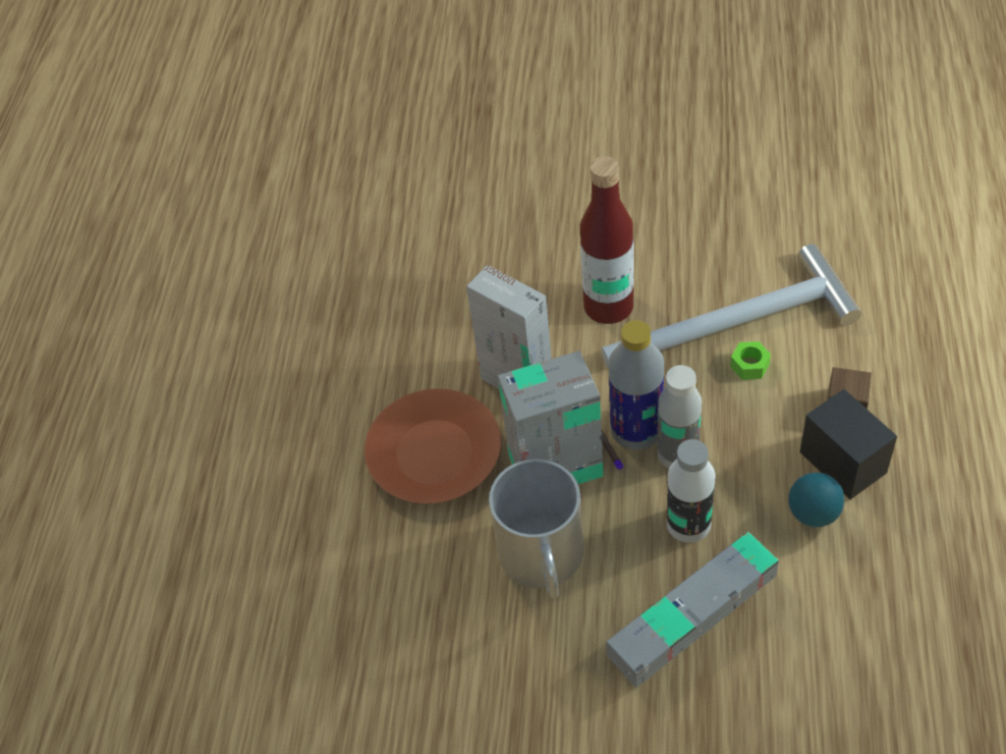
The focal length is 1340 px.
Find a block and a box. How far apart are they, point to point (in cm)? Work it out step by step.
Block: at (847, 443), depth ~ 137.3 cm
Box: at (692, 609), depth ~ 131.8 cm
Offset across the image ~ 23.2 cm
Depth offset = 137.3 - 131.8 = 5.5 cm
Straight-line distance = sqrt(offset across the image**2 + depth offset**2) = sqrt(23.2**2 + 5.5**2) = 23.8 cm
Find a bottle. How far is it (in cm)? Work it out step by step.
Pixel: (690, 493)
Opposite edges: (667, 489), (713, 492)
Span in the image = sqrt((713 - 667)**2 + (492 - 489)**2) = 46 px
Physical span ~ 4.6 cm
Distance from the camera = focal length * physical span / span in the image = 1340 * 4.6 / 46 = 134.0 cm
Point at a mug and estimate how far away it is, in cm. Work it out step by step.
Pixel: (537, 511)
Opposite edges: (532, 459), (540, 587)
Span in the image = sqrt((540 - 532)**2 + (587 - 459)**2) = 128 px
Physical span ~ 13.4 cm
Distance from the camera = focal length * physical span / span in the image = 1340 * 13.4 / 128 = 140.3 cm
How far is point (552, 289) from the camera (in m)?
1.621
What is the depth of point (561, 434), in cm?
136.7
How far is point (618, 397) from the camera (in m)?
1.407
